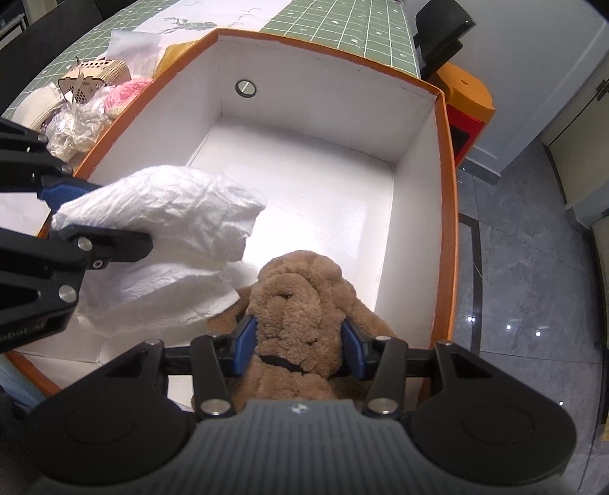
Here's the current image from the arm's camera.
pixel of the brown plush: (300, 297)
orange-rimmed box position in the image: (443, 160)
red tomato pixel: not in this picture
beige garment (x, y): no beige garment visible
